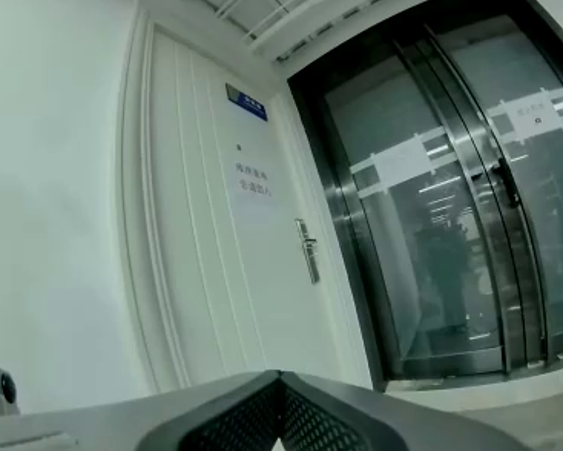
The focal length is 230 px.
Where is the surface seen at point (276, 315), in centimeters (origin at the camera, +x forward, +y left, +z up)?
(83.5, 1.9, -34.1)

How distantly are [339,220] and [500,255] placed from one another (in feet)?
3.280

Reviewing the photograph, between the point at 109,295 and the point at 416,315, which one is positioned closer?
the point at 109,295

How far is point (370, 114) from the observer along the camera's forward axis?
1.504 m

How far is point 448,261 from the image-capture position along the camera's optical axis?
3.803 ft

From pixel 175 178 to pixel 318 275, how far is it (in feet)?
2.682

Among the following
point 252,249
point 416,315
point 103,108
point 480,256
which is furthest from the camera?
point 416,315

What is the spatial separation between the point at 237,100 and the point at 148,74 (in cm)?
50.1

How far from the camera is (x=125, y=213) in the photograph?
0.496 metres

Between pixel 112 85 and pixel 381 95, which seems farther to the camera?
pixel 381 95

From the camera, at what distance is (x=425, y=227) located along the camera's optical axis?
49.47 inches

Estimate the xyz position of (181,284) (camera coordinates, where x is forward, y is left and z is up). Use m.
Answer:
(0.583, 0.270, -0.154)

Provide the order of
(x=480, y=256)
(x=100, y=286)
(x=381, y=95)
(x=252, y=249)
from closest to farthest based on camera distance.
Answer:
(x=100, y=286), (x=252, y=249), (x=480, y=256), (x=381, y=95)

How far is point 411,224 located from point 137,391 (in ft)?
4.920

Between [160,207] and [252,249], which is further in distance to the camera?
[252,249]

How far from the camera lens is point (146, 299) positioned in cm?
46.3

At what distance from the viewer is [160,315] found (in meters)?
0.477

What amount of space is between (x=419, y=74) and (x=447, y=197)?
2.788 feet

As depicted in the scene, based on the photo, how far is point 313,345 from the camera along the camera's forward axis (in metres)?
0.946

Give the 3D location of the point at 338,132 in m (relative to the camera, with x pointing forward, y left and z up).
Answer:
(1.639, -0.408, 0.687)

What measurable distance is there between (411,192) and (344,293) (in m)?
0.755

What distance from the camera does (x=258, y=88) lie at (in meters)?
1.375

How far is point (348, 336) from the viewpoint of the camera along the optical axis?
3.714 ft
